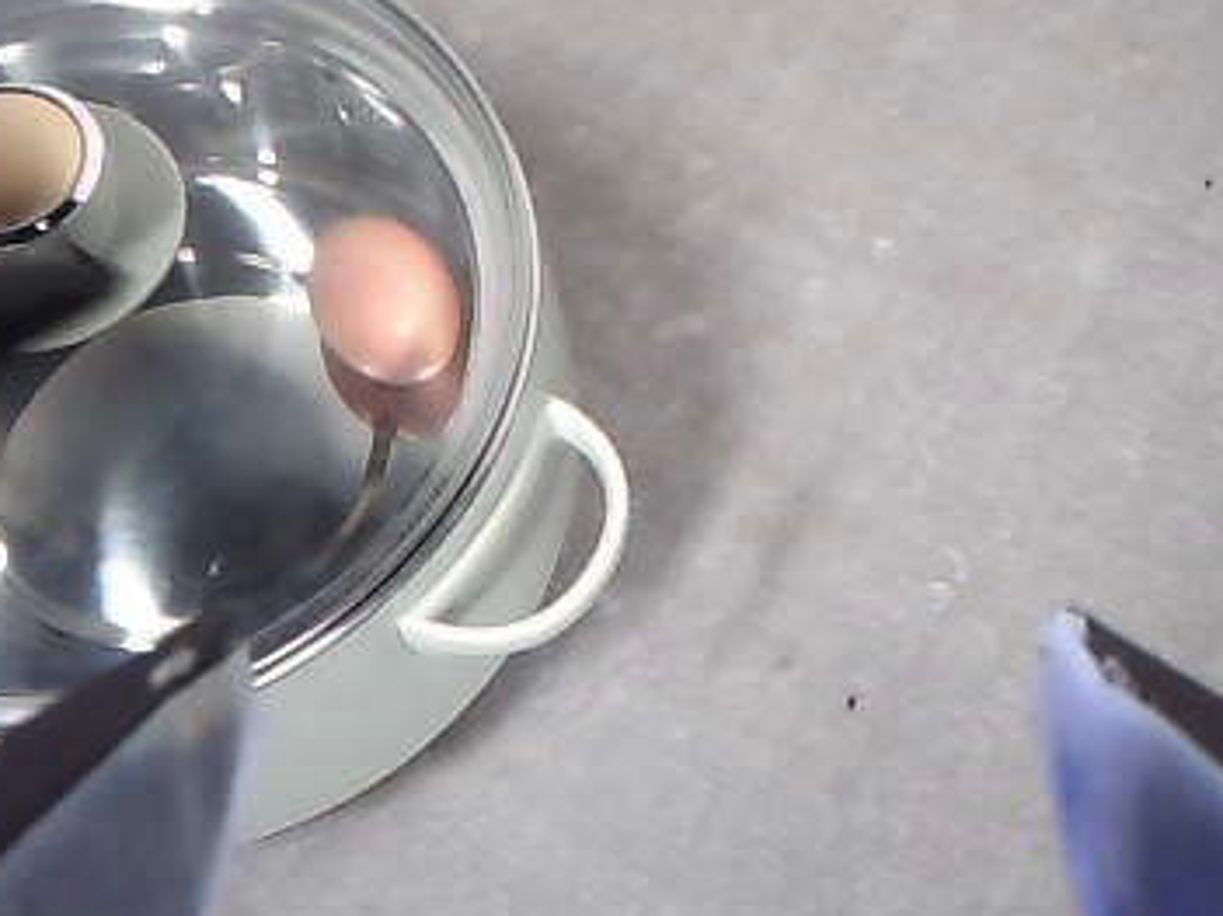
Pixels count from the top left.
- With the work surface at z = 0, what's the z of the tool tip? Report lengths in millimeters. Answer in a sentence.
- The drop is 356 mm.
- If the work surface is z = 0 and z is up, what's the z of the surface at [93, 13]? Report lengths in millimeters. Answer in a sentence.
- It's 126 mm up.
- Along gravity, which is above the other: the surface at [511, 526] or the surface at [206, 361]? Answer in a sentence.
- The surface at [511, 526] is higher.
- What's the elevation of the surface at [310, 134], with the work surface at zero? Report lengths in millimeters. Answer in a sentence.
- It's 96 mm up.
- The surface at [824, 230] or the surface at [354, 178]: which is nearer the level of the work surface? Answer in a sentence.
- It's the surface at [824, 230].
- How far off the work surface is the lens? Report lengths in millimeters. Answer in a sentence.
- It's 487 mm up.
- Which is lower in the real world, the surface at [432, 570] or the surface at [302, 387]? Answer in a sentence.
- The surface at [302, 387] is lower.
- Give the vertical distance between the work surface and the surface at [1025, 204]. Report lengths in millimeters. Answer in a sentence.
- Its height is 0 mm.
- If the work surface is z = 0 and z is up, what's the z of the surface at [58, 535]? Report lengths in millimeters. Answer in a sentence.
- Its height is 18 mm.
